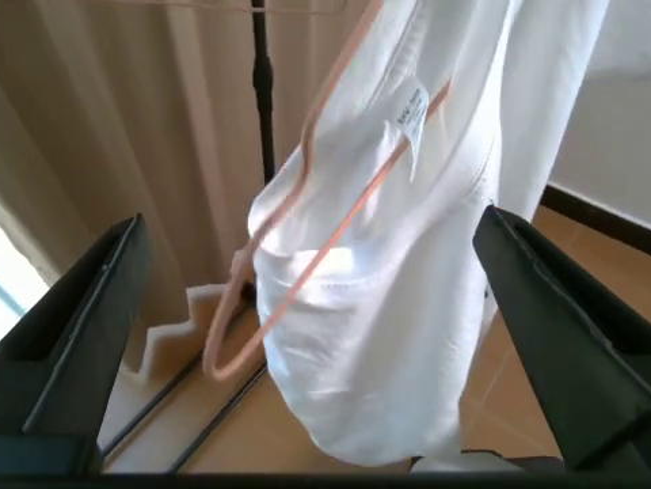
I need to know which is nearer the camera, the spot at (476,419) or the spot at (639,166). The nearer one is the spot at (476,419).
How far would I have to move to get from the spot at (639,166) to the spot at (130,419) in a straight line? Estimated: 1.69 meters.
Estimate the real-world distance between the spot at (476,419) and the spot at (578,228). Roughly 0.86 meters.
What's the additional depth of the spot at (612,167) compared with the spot at (114,122)? Roughly 0.77 meters.
I'd like the distance from the camera to the spot at (578,228). About 1.69 meters.
